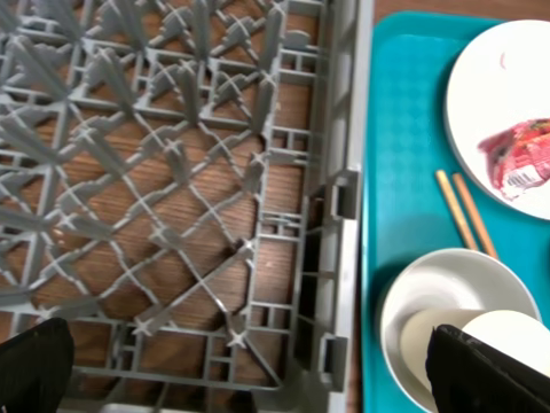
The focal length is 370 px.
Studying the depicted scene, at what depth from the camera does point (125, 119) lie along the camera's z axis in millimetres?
303

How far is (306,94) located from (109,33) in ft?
0.582

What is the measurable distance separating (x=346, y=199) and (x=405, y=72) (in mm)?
187

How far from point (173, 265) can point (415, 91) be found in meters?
0.268

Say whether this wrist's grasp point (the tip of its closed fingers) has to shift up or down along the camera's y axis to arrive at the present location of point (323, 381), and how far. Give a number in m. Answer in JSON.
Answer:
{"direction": "down", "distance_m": 0.066}

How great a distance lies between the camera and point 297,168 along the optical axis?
1.046 ft

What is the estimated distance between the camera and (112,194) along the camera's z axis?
11.55 inches

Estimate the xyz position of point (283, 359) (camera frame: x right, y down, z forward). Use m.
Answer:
(0.006, 0.117, 0.286)

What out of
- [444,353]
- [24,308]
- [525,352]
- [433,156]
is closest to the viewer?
[444,353]

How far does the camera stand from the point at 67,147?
280 mm

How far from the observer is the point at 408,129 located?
34.6 centimetres

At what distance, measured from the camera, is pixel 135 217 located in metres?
0.293

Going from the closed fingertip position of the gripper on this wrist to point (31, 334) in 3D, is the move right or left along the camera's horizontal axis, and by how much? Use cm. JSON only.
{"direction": "left", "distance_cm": 4.6}

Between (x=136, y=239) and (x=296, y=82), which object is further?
(x=296, y=82)

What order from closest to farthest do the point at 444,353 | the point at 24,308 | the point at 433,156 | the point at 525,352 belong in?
the point at 444,353, the point at 525,352, the point at 24,308, the point at 433,156

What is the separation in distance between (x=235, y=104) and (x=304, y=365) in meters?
0.213

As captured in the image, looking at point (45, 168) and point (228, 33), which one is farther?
point (228, 33)

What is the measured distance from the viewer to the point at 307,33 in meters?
0.343

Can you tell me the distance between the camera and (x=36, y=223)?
0.849ft

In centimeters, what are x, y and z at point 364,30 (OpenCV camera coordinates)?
(5.7, -11.2, 24.1)

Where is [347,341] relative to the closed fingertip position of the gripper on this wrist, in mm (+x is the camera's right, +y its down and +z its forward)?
(47, 40, 112)

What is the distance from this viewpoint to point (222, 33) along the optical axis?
32.8cm

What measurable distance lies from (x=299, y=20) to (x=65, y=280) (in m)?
0.300

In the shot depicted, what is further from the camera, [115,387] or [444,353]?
[115,387]

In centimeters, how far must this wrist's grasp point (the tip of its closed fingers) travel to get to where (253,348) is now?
19.9

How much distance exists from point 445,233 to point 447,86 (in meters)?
0.129

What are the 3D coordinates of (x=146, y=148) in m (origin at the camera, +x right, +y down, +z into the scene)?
(-0.102, -0.046, 0.288)
